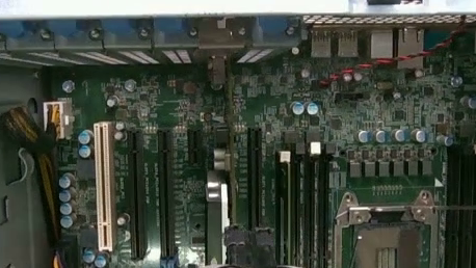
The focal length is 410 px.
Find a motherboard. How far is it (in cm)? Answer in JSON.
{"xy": [321, 161], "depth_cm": 28.5}
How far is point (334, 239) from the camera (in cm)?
29.1
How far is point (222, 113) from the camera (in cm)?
28.3
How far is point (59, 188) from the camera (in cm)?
27.7
